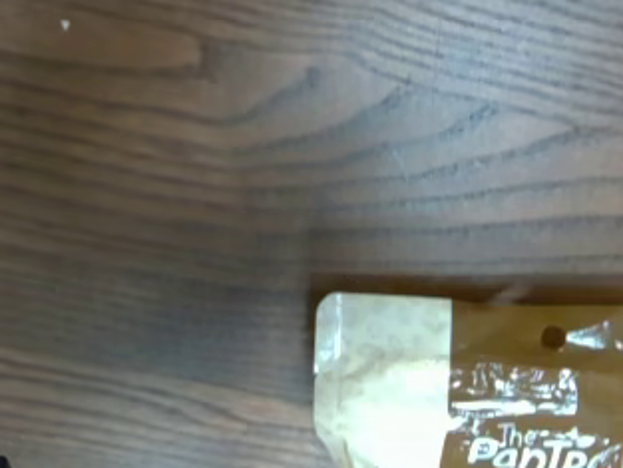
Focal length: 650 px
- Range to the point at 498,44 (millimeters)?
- 218 mm.
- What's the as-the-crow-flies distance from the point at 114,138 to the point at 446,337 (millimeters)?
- 130 mm.
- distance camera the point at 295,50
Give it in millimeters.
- 216 mm.
